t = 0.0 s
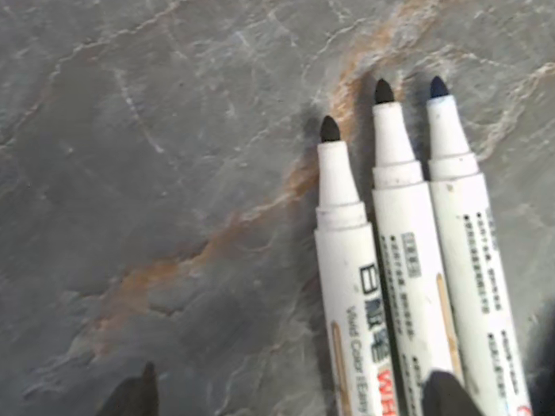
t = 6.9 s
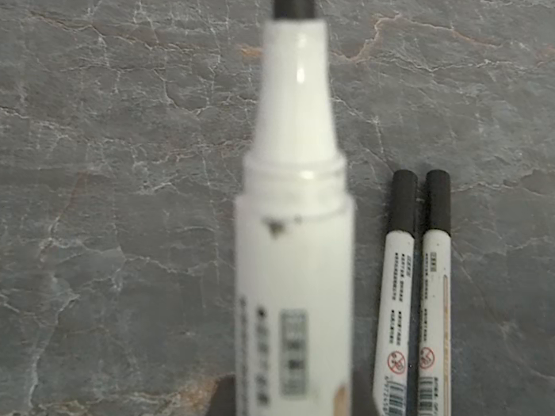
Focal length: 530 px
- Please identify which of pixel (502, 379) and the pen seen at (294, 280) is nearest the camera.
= pen seen at (294, 280)
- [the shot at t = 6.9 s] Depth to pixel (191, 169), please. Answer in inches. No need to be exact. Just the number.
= 10
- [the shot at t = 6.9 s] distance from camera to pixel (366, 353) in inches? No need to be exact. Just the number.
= 10
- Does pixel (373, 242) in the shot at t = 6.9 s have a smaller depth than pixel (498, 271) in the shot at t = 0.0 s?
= No.
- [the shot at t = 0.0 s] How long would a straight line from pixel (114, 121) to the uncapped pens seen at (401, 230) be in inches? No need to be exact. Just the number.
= 3
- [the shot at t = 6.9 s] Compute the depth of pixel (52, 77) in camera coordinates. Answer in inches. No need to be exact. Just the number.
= 10
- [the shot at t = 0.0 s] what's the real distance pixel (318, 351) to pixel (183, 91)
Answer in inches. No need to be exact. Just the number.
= 3
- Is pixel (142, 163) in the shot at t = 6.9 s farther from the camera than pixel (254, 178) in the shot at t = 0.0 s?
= Yes.
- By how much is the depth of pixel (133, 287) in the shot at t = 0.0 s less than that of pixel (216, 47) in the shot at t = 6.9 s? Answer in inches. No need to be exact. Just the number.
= 6
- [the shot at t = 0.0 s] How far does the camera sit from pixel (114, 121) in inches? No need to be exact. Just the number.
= 5
